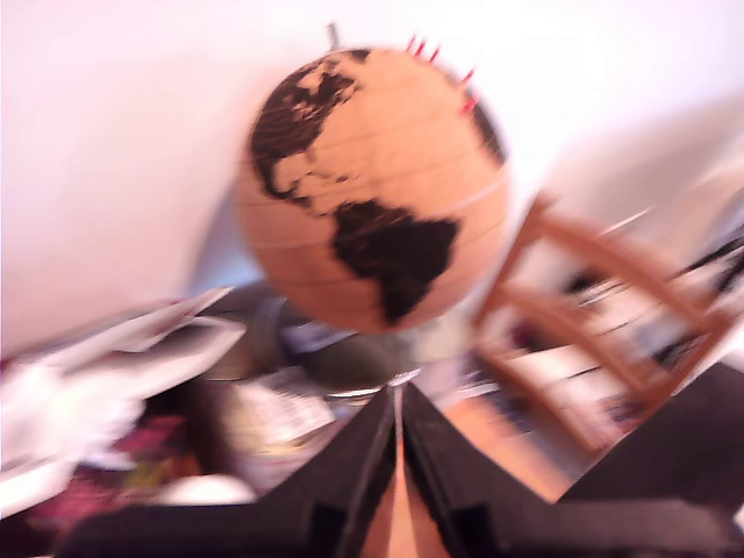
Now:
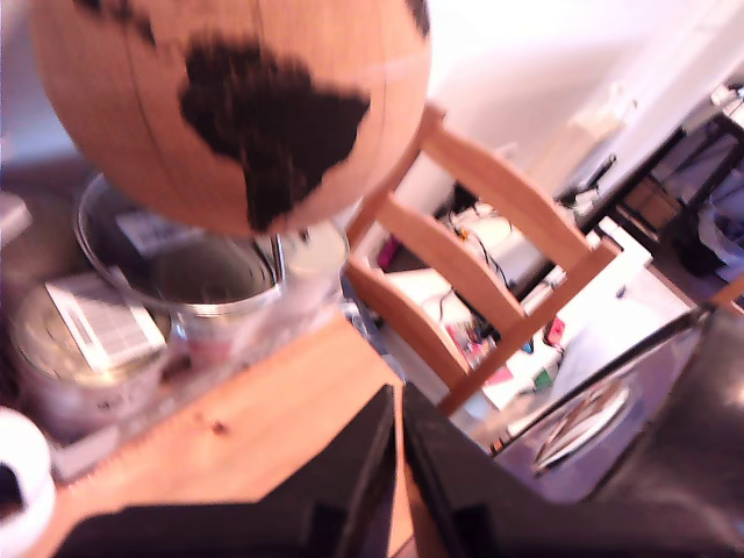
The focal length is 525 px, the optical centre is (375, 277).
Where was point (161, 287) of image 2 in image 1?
[326, 378]
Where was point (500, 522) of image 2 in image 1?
on the gripper
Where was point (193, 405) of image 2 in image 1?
hidden
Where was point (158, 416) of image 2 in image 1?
hidden
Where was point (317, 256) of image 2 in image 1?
[446, 342]
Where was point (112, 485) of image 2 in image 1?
hidden
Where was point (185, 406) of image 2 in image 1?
hidden
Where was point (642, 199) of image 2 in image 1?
out of view
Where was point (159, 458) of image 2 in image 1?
hidden
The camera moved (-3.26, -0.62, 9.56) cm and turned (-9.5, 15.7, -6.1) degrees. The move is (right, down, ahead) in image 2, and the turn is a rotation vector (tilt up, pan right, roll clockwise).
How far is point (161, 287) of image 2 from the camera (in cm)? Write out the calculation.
Match in image 1: (326, 378)
Lens distortion: small
Corrected for the turn = (326, 378) rotated by (9.5, -15.7, 6.1) degrees = (169, 279)
Shift in x = 169 - 161 = 8 px, too small to triangulate
Estimated depth ≈ 41.5 cm
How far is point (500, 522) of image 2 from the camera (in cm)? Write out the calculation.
Match in image 1: it moves with the camera, so can't triangulate
Estimated depth ≈ 5.5 cm
